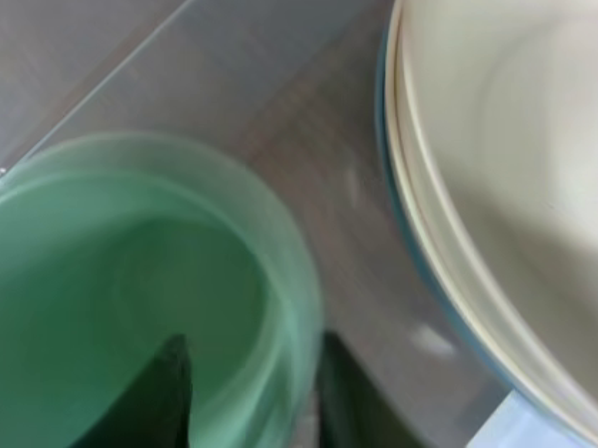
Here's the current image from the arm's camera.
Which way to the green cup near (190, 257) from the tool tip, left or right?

left

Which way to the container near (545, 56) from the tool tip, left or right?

right

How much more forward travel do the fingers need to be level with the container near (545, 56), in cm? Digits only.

10.3

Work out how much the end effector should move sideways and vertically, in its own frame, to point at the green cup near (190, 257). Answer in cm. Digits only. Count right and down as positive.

[-1.9, 2.2]

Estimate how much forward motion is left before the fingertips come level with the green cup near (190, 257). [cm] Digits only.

7.2

